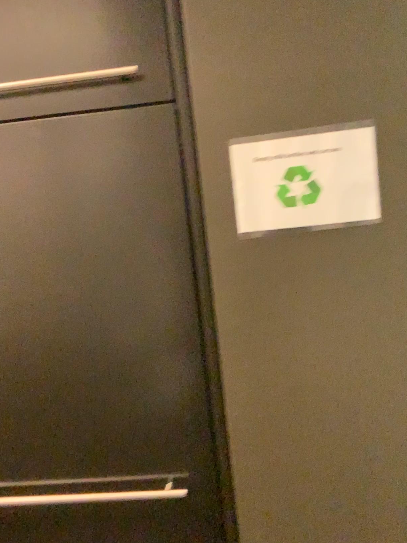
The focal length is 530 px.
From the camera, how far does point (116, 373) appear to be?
87 cm

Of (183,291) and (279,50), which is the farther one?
(183,291)

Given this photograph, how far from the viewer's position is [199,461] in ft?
2.92

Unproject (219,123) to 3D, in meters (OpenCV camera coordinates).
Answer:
(0.02, -0.22, 0.80)

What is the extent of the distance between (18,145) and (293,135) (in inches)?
16.8

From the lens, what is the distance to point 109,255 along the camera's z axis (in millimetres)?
840

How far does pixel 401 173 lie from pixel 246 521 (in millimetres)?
612

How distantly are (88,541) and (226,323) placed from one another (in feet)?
1.51

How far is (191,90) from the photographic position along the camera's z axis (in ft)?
2.60

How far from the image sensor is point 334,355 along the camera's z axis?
84cm

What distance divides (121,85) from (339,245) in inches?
16.3

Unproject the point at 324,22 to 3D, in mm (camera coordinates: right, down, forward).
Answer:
(175, -360, 757)

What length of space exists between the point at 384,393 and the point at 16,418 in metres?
0.61

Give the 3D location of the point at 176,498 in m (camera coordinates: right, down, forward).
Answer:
(-0.05, 0.38, 0.90)

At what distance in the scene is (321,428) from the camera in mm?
859

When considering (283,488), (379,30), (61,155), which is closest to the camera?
(379,30)

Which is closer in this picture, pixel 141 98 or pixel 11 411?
pixel 141 98

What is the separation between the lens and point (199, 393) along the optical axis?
873 millimetres

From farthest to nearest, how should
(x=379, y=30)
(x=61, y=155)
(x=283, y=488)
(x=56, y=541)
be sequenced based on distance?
1. (x=56, y=541)
2. (x=283, y=488)
3. (x=61, y=155)
4. (x=379, y=30)

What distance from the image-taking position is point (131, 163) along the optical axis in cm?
82

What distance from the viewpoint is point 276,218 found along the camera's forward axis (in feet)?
2.65

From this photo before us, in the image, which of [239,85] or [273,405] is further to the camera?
[273,405]

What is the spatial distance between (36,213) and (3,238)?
2.7 inches
